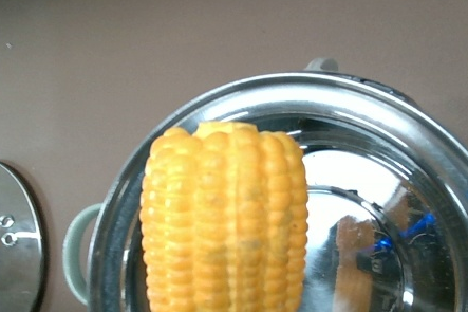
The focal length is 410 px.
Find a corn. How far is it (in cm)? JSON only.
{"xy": [224, 197], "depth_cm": 10.9}
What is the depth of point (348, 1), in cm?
34.7
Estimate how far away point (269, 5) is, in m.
0.375
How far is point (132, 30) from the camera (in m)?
0.435
